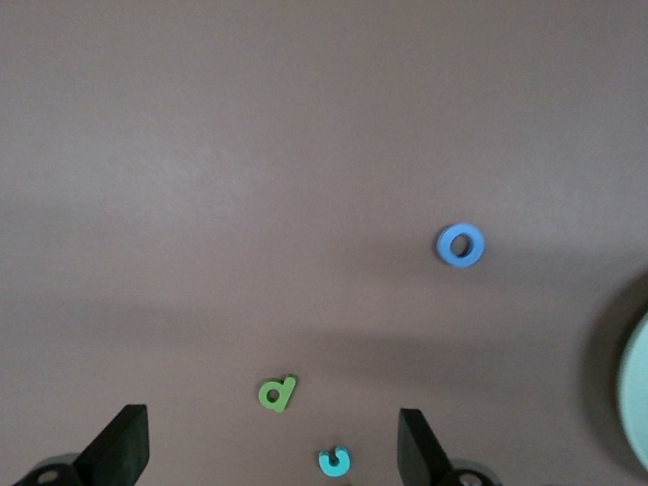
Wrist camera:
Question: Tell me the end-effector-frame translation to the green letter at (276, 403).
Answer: 0.009 m left, 0.064 m down, 0.178 m forward

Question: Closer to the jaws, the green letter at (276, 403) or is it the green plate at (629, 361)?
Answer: green letter

